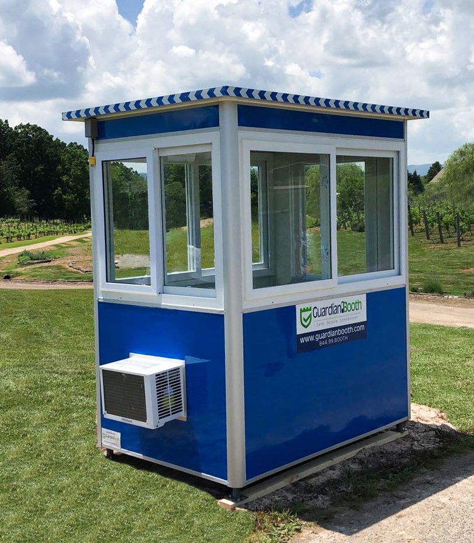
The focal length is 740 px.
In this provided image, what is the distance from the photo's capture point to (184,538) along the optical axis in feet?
15.1

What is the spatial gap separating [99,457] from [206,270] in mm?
1820

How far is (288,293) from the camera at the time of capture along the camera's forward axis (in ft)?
17.6

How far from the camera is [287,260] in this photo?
6277mm

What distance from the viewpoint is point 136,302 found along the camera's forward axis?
567 centimetres

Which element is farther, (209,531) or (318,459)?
(318,459)

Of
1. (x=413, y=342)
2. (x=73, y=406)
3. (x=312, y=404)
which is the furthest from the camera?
(x=413, y=342)

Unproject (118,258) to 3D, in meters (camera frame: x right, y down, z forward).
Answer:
(-0.94, -0.10, 5.83)

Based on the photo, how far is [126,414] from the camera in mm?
5438

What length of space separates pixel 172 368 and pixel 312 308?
1.16 metres

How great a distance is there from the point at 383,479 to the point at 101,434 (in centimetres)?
228

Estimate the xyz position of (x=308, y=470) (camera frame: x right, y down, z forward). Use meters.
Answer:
(0.54, 1.52, 5.60)

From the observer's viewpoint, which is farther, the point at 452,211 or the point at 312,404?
the point at 452,211

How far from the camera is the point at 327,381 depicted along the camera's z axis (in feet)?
19.0

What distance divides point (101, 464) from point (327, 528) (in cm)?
203

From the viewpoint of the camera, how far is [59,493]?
536 centimetres

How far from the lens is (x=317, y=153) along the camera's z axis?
565 centimetres

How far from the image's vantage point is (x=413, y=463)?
598cm

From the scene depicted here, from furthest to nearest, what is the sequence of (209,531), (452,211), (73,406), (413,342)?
1. (452,211)
2. (413,342)
3. (73,406)
4. (209,531)

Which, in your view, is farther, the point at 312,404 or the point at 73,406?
the point at 73,406

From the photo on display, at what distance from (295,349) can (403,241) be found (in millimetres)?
1634

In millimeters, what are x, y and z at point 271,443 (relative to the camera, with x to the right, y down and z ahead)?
(251, 1254, 5363)

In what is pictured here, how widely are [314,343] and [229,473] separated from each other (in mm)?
1192
